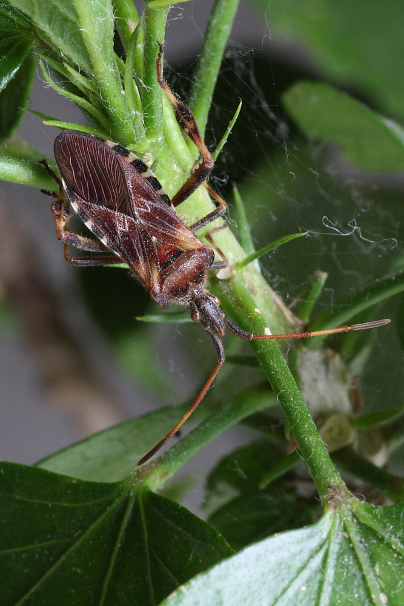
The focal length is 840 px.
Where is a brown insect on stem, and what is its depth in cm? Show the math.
Pixel: (149, 230)
Edges: (74, 130), (249, 339)
Size in pixels = sqrt((249 - 74)^2 + (339 - 130)^2) = 273 px
Physical size ≈ 1.9 cm
Depth = focal length * physical size / size in pixels = 840 * 1.9 / 273 = 5.8 cm
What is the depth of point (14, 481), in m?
0.047
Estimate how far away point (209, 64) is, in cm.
4.8
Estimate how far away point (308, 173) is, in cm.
7.3
